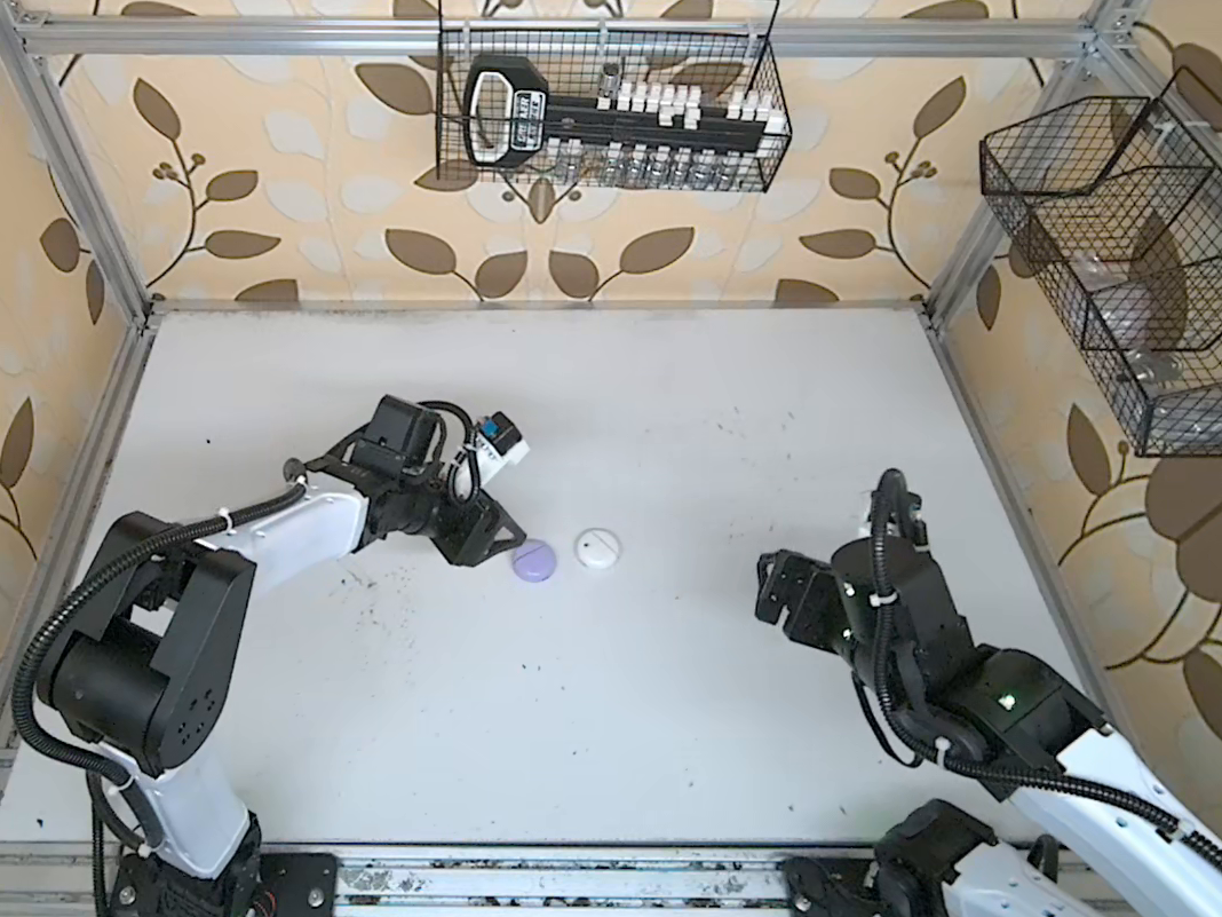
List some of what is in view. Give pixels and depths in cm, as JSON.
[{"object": "aluminium frame back bar", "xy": [32, 34], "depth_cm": 93.2}, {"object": "black tool with white parts", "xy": [513, 112], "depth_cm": 84.7}]
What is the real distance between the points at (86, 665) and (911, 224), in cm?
111.5
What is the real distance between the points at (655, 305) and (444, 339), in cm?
31.4
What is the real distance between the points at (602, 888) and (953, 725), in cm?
38.4
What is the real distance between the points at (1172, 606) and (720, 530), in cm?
44.2
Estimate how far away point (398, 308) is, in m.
1.231
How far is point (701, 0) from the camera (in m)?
0.920
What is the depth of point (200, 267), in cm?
120.9
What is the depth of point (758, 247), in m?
1.178
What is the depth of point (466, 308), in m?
1.248
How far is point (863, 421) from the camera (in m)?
1.099
